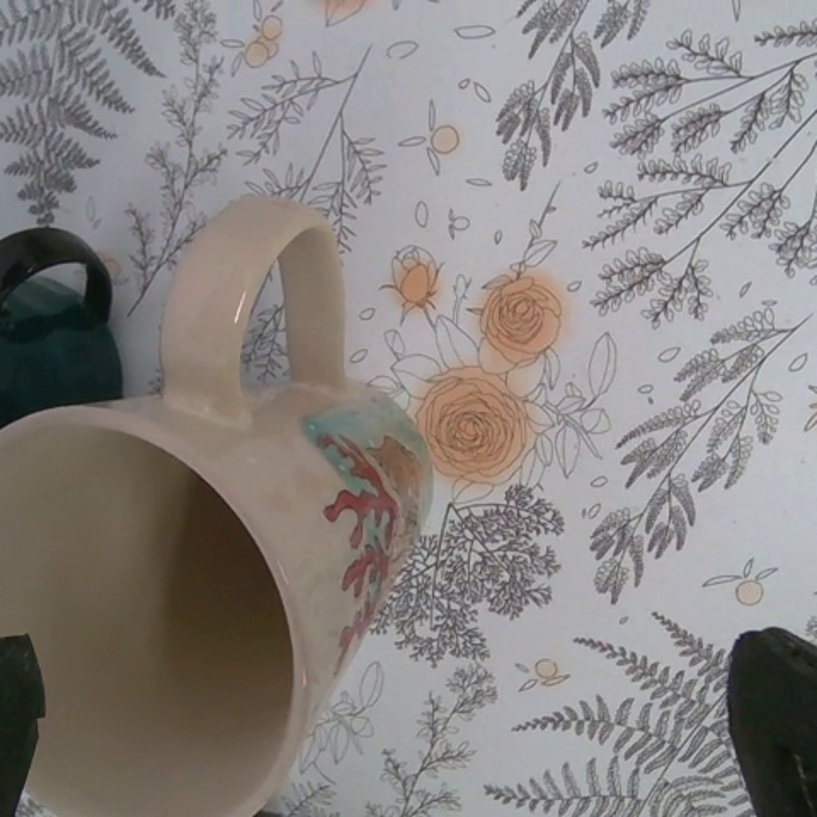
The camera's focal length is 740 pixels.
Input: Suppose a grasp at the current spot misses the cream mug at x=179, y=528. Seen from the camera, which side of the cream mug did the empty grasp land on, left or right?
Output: Right
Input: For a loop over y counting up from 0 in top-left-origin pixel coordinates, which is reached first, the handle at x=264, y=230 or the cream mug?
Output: The handle
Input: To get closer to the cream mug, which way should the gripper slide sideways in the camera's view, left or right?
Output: Left
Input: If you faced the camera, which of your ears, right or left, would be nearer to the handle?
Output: Right
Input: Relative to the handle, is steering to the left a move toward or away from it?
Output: Toward
